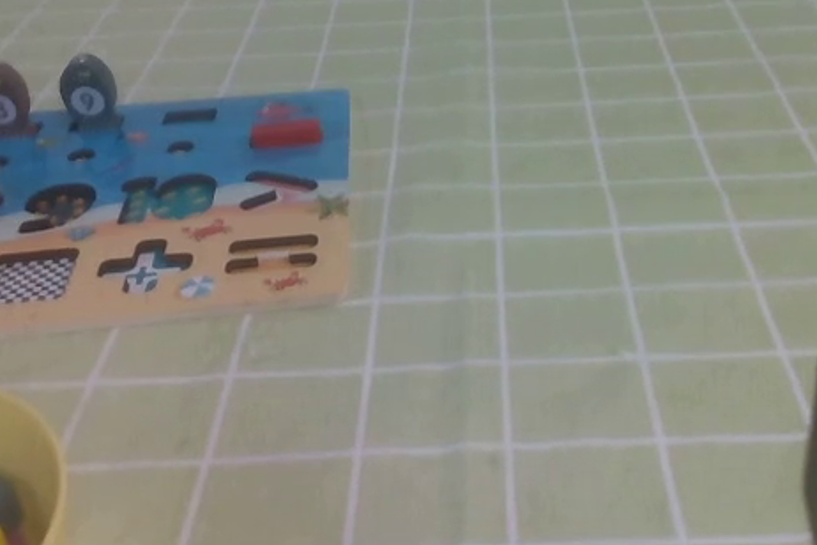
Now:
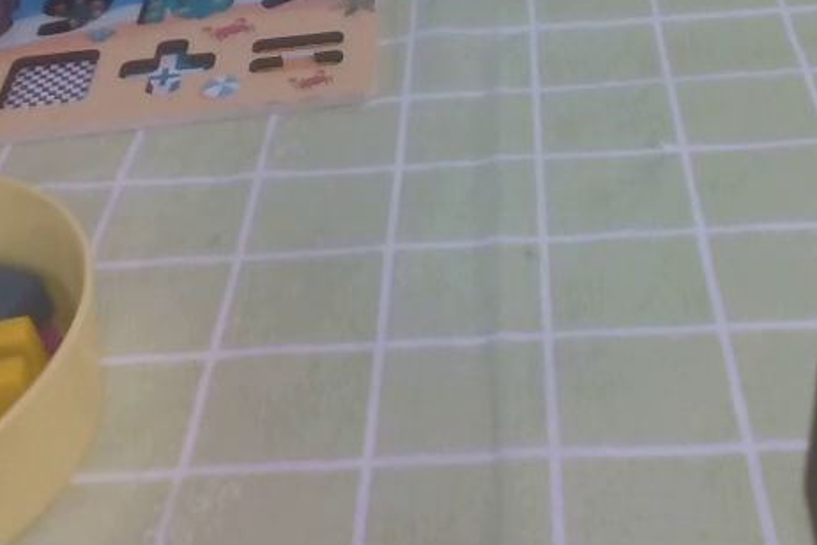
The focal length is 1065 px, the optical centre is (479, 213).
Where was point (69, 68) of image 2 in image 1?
[48, 265]
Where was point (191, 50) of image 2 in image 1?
[169, 250]
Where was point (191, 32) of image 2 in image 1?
[170, 232]
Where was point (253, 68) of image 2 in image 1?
[229, 268]
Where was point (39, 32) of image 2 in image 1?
[20, 229]
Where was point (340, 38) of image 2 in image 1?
[314, 240]
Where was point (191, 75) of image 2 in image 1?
[168, 274]
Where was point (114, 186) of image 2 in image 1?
[86, 386]
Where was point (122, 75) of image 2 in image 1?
[100, 273]
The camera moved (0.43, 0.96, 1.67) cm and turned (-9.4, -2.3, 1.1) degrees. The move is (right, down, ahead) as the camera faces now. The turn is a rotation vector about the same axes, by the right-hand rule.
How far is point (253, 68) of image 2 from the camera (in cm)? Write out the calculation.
Same point in image 1: (229, 268)
Lens distortion: small
Without the rotation = (229, 268) rotated by (9.4, 2.3, -1.1) degrees = (272, 97)
Disparity in y = 97 - 68 = 29 px
Pixels from centre = 97 - 213 = -116 px
Depth = (focal length · move down - pixels from centre · move ahead) / disparity = (1065 · 0.96 - (-116) · 1.67) / 29 = (1022.4 - (-193.72)) / 29 = 1216.12 / 29 = 41.9 cm
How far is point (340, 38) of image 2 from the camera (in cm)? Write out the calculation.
Same point in image 1: (314, 240)
Lens distortion: small
Without the rotation = (314, 240) rotated by (9.4, 2.3, -1.1) degrees = (355, 67)
Disparity in y = 67 - 38 = 29 px
Pixels from centre = 67 - 213 = -146 px
Depth = (focal length · move down - pixels from centre · move ahead) / disparity = (1065 · 0.96 - (-146) · 1.67) / 29 = (1022.4 - (-243.82)) / 29 = 1266.22 / 29 = 43.7 cm
